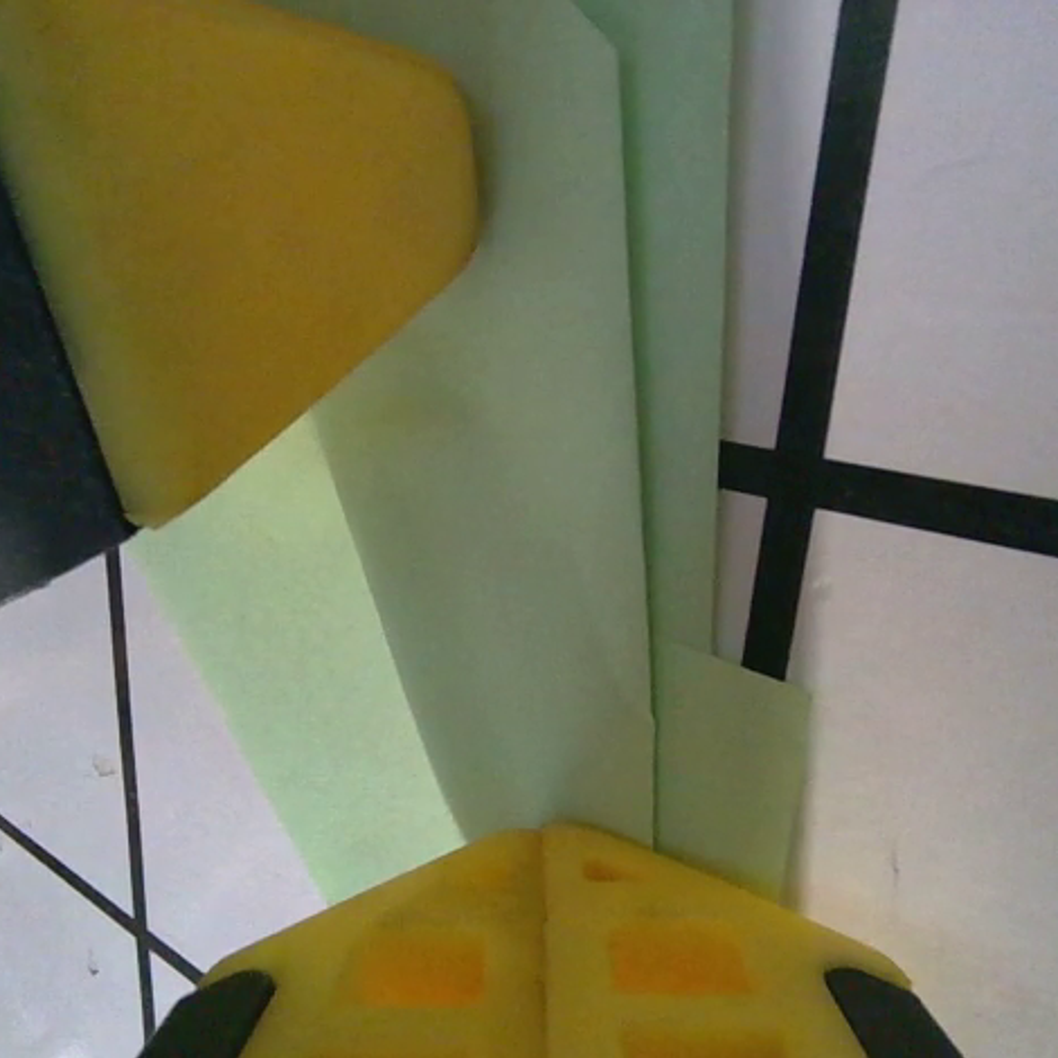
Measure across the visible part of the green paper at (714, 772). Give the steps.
Physical size ≈ 1.3 cm
Opposite edges: (660, 772), (804, 772)
Apparent size = 804 - 660 = 144 px
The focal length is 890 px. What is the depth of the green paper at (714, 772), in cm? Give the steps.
Depth = focal length * physical size / apparent size = 890 * 1.3 / 144 = 8.0 cm
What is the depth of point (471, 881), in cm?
7.9
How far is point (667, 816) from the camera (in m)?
0.08
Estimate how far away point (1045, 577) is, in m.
0.06
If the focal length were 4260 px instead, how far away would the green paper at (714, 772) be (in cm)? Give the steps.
Depth = focal length * physical size / apparent size = 4260 * 1.3 / 144 = 38.5 cm
